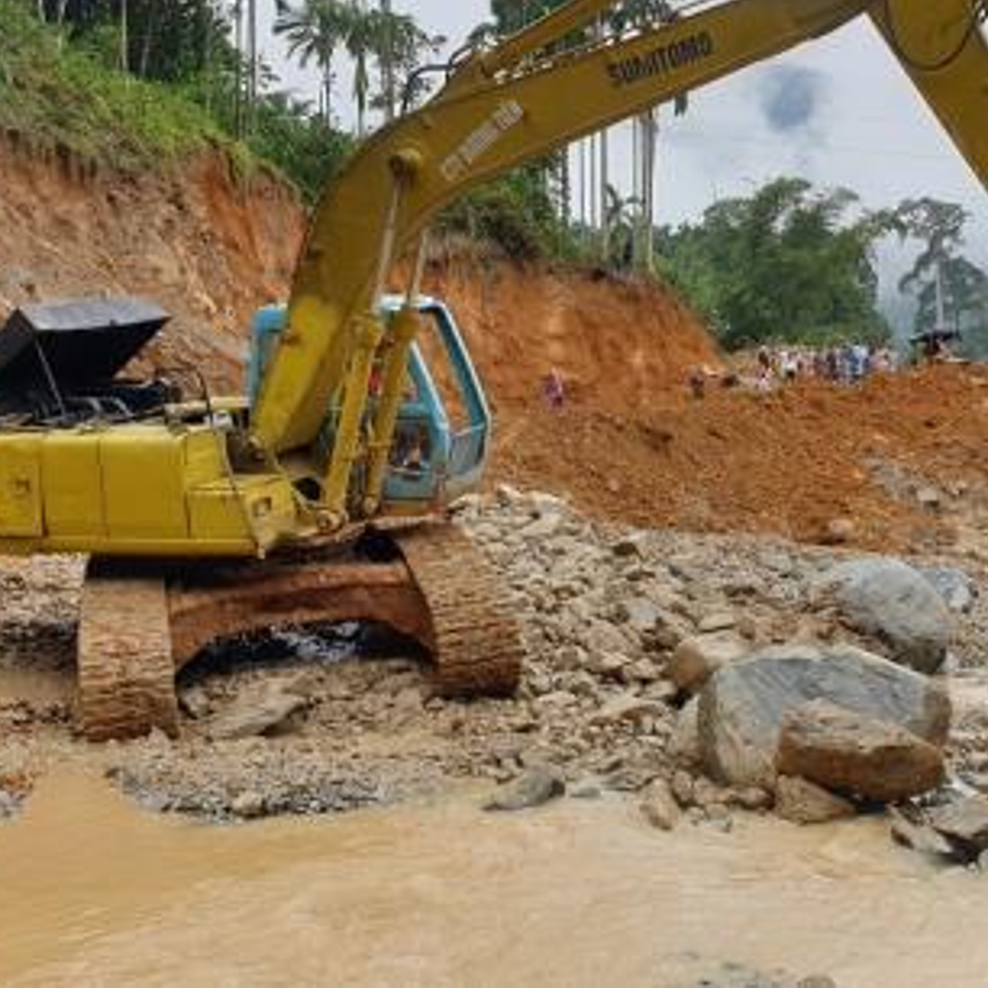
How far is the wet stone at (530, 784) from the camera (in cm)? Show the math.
Edges: (488, 798), (566, 782)
Actual size ≈ 35.8 cm
Size in the image = sqrt((566 - 488)^2 + (798 - 782)^2) = 80 px
Focal length ≈ 1620 px
Depth = focal length * actual size / size in the image = 1620 * 35.8 / 80 = 724.9 cm
